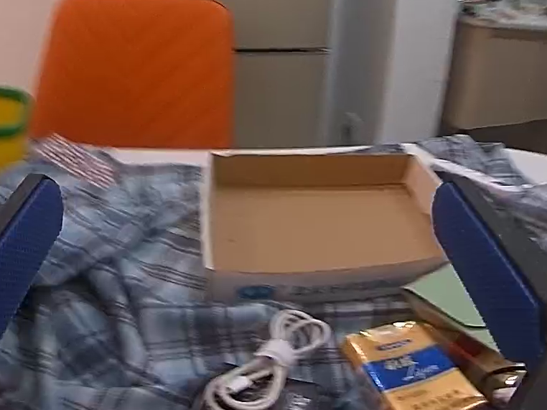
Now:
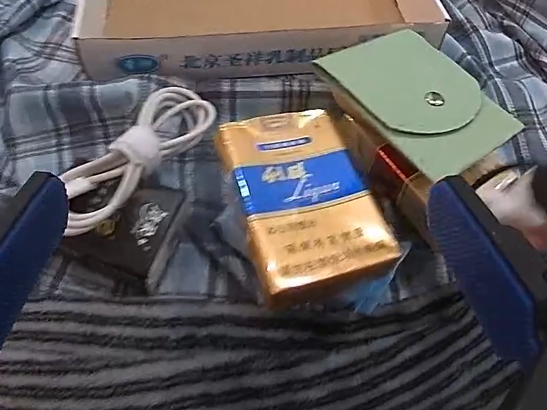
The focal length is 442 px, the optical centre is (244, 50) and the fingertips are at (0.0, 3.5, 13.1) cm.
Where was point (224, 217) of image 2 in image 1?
[349, 399]
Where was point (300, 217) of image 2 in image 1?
[417, 388]
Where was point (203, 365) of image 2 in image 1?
out of view
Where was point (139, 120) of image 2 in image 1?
[272, 335]
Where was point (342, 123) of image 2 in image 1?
[426, 328]
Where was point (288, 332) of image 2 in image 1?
out of view
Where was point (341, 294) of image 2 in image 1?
out of view
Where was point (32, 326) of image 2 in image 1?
out of view
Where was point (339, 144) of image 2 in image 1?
[431, 341]
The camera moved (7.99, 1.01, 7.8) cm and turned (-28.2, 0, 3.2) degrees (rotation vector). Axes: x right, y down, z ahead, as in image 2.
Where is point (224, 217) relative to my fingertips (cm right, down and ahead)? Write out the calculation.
Same point in image 1: (349, 399)
Lens distortion: too large to triangulate
Depth ≈ 18.8 cm
Right of the camera ≈ -0.9 cm
Down from the camera ≈ 7.5 cm
Offset = (right, down, depth) - fingertips = (-0.9, 7.5, 18.8) - (0.0, 3.5, 13.1) = (-0.9, 4.0, 5.7) cm
Is that point where the fingertips would close? no
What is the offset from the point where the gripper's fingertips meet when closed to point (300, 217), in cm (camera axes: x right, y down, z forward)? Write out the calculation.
Same point in image 1: (417, 388)
Lens distortion: too large to triangulate
Depth ≈ 16.3 cm
Right of the camera ≈ 2.2 cm
Down from the camera ≈ 6.5 cm
Offset = (right, down, depth) - fingertips = (2.2, 6.5, 16.3) - (0.0, 3.5, 13.1) = (2.2, 3.0, 3.2) cm
Is that point where the fingertips would close? no
